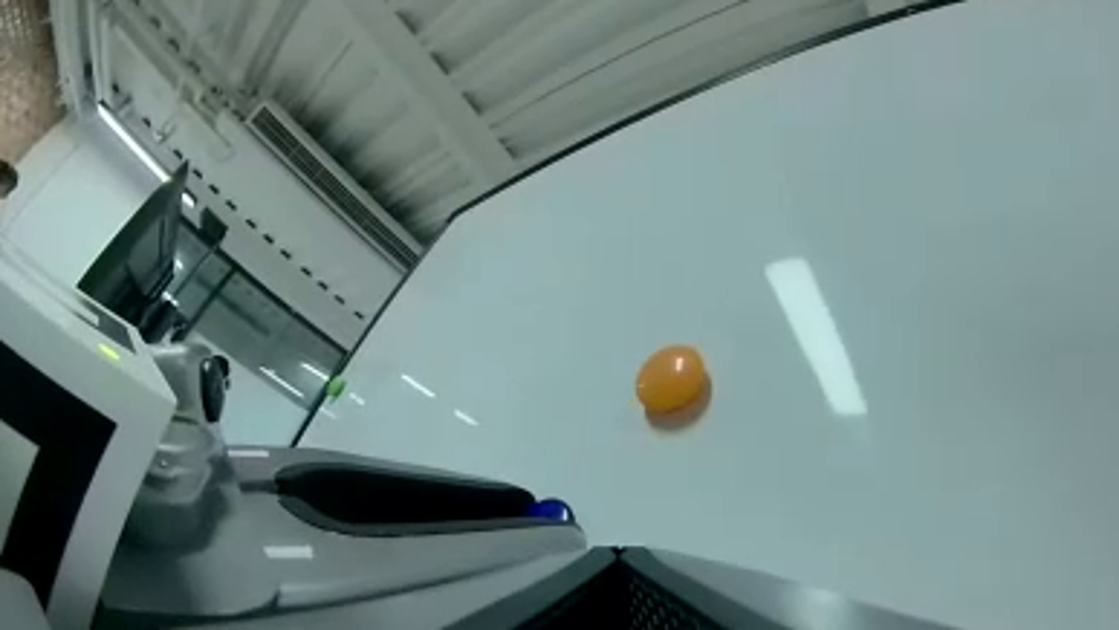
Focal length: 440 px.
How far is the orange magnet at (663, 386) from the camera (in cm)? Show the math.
Real size ≈ 2.7 cm
Edge pixels: (642, 403), (700, 359)
Size in the image = sqrt((700 - 642)^2 + (403 - 359)^2) = 73 px
Distance = focal length * real size / size in the image = 440 * 2.7 / 73 = 16.3 cm
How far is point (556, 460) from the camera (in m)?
0.18
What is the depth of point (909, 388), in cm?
11.9
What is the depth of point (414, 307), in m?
0.45
